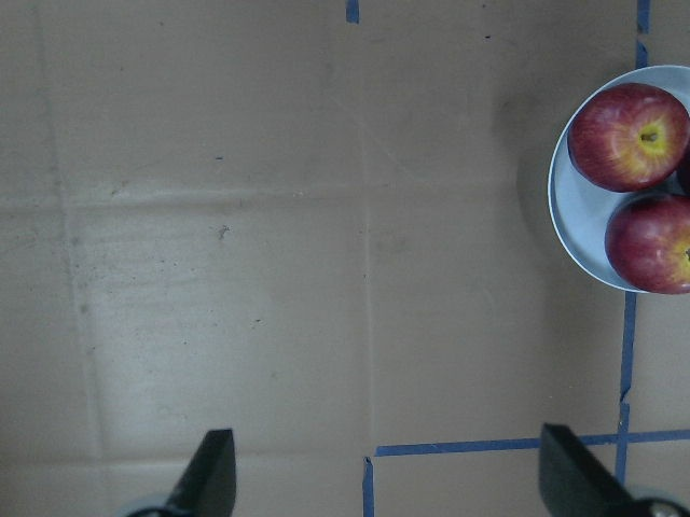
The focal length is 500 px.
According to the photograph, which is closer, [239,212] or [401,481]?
[239,212]

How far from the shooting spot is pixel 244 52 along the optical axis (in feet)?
1.312

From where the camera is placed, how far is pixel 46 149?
0.407 metres

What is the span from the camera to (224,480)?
0.134m

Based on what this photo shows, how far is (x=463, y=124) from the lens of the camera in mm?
413

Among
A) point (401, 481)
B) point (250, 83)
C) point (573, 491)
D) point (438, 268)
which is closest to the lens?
point (573, 491)

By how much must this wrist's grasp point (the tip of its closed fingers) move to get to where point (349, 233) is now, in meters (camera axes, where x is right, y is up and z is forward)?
(-0.012, 0.079, 0.265)

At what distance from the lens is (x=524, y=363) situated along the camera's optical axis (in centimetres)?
44.8

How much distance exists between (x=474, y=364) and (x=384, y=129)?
0.221 m

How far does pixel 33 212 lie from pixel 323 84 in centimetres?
26.4

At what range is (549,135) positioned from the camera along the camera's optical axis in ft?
1.366

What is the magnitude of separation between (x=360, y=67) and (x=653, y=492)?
47.7 cm

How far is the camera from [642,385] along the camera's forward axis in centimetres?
45.5

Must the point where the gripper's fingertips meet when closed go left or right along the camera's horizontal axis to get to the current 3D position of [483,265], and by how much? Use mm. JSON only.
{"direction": "right", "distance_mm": 104}

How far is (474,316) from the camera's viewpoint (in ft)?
1.442

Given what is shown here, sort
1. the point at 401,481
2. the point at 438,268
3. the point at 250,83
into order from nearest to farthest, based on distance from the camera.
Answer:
the point at 250,83 → the point at 438,268 → the point at 401,481

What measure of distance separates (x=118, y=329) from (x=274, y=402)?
0.150m

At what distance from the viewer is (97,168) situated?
411 mm

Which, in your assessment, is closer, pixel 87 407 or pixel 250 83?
pixel 250 83

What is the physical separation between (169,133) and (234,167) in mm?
59

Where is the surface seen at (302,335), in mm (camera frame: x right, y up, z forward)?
(-43, -71, 438)

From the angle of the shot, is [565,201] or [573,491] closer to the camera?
[573,491]

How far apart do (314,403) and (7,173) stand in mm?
324

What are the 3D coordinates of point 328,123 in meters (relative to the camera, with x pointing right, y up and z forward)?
(-0.019, 0.109, 0.410)

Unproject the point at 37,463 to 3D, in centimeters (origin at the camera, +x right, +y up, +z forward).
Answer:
(-28.6, -19.0, 45.0)

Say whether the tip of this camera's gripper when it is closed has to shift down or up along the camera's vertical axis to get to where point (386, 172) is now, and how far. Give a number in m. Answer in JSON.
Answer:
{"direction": "up", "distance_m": 0.129}

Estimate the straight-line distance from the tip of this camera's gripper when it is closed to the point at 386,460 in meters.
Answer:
0.326
